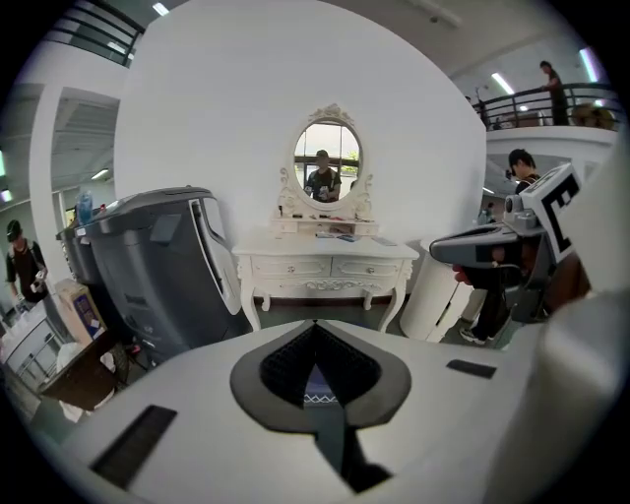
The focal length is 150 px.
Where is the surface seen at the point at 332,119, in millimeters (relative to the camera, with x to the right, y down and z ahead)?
(114, -849, 777)

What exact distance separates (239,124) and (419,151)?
4.308ft

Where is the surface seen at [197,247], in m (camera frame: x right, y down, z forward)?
(-0.548, -0.012, 0.588)

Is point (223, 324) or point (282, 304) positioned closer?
point (223, 324)

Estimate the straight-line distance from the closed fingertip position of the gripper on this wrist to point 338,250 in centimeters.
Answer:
61.6

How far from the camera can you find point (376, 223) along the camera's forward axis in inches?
37.06

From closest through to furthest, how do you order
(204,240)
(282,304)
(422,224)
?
(204,240), (422,224), (282,304)

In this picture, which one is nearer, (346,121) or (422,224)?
(346,121)

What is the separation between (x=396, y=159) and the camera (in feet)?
2.953

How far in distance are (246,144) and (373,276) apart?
3.718 feet

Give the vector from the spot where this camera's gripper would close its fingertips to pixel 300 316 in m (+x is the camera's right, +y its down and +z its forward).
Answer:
(-0.133, 0.541, 1.145)

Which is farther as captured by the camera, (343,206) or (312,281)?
(343,206)

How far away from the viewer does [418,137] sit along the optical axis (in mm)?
829

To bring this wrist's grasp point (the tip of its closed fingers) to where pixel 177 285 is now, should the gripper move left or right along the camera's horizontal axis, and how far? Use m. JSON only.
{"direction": "left", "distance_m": 0.567}

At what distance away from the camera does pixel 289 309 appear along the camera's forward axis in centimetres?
131.9

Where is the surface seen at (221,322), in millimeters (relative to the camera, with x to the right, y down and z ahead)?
(-542, 424, 735)

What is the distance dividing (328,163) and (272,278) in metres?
0.805

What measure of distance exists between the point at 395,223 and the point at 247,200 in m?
1.126

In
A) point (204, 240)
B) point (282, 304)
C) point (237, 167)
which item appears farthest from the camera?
point (282, 304)

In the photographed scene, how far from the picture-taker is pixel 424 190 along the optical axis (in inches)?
39.27

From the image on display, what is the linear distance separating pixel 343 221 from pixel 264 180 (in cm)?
59.0

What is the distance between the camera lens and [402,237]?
1144 millimetres

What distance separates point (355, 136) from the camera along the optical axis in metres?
0.833

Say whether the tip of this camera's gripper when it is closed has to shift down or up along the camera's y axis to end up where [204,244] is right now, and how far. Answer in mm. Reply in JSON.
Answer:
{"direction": "up", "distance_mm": 80}

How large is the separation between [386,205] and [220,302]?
1.289 meters

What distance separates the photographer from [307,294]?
1.351 m

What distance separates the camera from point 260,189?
0.930 meters
